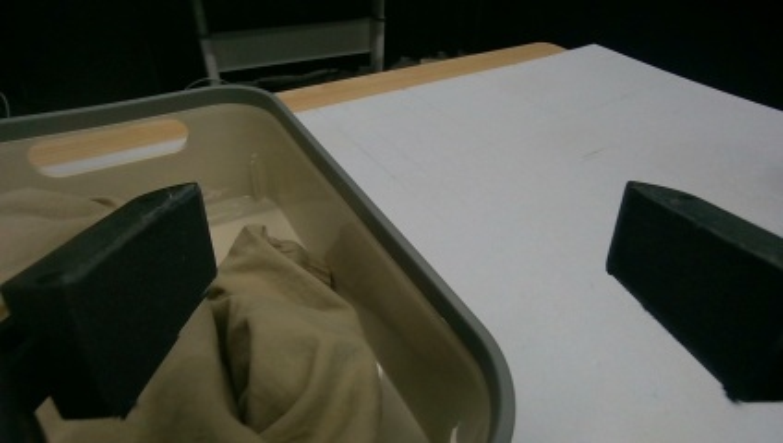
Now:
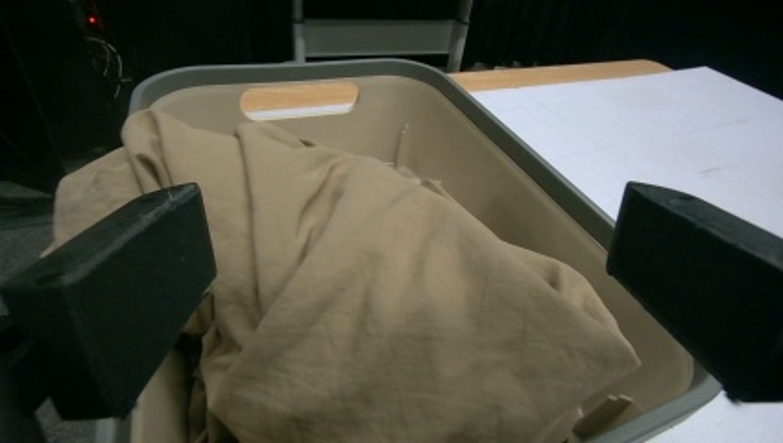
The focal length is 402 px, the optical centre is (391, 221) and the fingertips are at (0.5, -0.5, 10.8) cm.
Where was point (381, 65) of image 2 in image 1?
[205, 95]
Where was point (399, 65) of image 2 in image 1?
[226, 92]
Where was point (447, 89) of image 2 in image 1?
[278, 113]
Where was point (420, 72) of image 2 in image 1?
[250, 98]
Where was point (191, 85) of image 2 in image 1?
out of view
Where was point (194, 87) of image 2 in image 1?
out of view
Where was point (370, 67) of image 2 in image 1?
[192, 98]
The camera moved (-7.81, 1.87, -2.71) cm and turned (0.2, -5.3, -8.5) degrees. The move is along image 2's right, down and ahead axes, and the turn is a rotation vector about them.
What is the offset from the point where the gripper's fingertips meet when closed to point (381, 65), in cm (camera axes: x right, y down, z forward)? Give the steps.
In image 1: (205, 95)
Lens distortion: small
Without the rotation = (205, 95) rotated by (-0.2, 5.3, 8.5) degrees = (268, 78)
Disparity in x = 268 - 381 = -113 px
Pixels from centre = 268 - 391 = -123 px
Depth = (focal length * move right - pixels from centre * move ahead) / disparity = (402 * (-7.81) - (-123) * (-2.71)) / (-113) = (-3139.62 - 333.33) / (-113) = -3472.95 / (-113) = 30.7 cm
Right of the camera = (x - centre x) * depth / focal length = (381 - 391) * 30.7 / 402 = -0.8 cm
Down from the camera = (y - centre y) * depth / focal length = (65 - 221) * 30.7 / 402 = -11.9 cm
From the fingertips = (right, down, depth) - fingertips = (-0.8, -11.9, 30.7) - (0.5, -0.5, 10.8) = (-1.3, -11.4, 19.9) cm
Would the fingertips close on that exact spot? no
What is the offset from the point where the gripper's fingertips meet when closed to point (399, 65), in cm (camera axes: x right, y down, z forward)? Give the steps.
In image 1: (226, 92)
Lens distortion: small
Without the rotation = (226, 92) rotated by (-0.2, 5.3, 8.5) degrees = (288, 78)
Disparity in x = 288 - 399 = -111 px
Pixels from centre = 288 - 391 = -103 px
Depth = (focal length * move right - pixels from centre * move ahead) / disparity = (402 * (-7.81) - (-103) * (-2.71)) / (-111) = (-3139.62 - 279.13) / (-111) = -3418.75 / (-111) = 30.8 cm
Right of the camera = (x - centre x) * depth / focal length = (399 - 391) * 30.8 / 402 = 0.6 cm
Down from the camera = (y - centre y) * depth / focal length = (65 - 221) * 30.8 / 402 = -12.0 cm
From the fingertips = (right, down, depth) - fingertips = (0.6, -12.0, 30.8) - (0.5, -0.5, 10.8) = (0.1, -11.5, 20.0) cm
Would the fingertips close on that exact spot? no
